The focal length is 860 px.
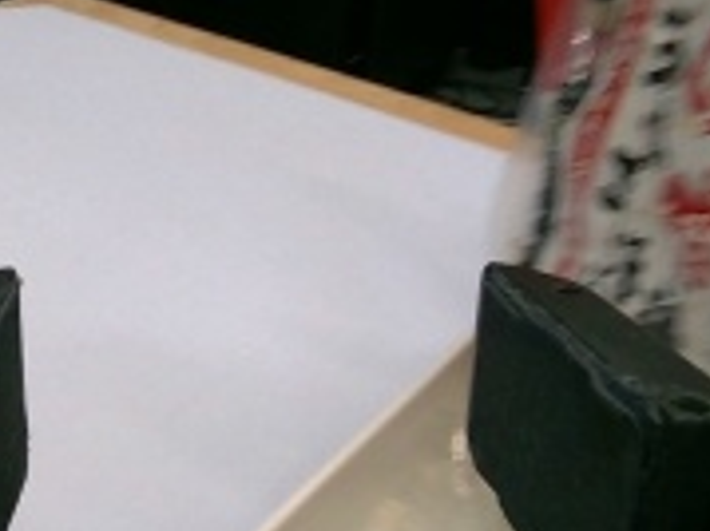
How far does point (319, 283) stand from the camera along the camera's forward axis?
40.0 centimetres

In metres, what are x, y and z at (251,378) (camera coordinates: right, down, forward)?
(-0.042, 0.045, 0.343)

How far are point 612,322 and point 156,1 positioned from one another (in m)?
1.778

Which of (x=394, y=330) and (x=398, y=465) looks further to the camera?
(x=394, y=330)

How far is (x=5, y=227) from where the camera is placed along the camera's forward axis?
0.405 m

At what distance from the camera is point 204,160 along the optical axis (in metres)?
0.482

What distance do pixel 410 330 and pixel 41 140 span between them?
9.85 inches

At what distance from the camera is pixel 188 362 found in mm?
345

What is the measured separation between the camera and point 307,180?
477mm

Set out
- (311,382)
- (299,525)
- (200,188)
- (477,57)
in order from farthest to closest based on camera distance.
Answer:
(477,57)
(200,188)
(311,382)
(299,525)

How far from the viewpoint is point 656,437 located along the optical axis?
75 mm

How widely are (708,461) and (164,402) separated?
0.271 metres

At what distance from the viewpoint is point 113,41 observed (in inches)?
24.27

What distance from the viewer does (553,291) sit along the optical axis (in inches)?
3.89

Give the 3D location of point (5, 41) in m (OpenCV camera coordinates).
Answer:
(-0.256, -0.166, 0.598)

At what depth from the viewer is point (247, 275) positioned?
39.9 centimetres

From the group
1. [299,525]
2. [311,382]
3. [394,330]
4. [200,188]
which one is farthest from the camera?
[200,188]

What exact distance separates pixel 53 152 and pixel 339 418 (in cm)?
24.9

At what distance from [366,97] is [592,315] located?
54.5 cm

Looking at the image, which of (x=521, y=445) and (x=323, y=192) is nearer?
(x=521, y=445)

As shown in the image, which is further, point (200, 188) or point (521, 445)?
point (200, 188)

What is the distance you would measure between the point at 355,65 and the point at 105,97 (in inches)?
51.47

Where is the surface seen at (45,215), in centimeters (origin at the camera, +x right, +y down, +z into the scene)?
(-15.7, -2.5, 41.8)
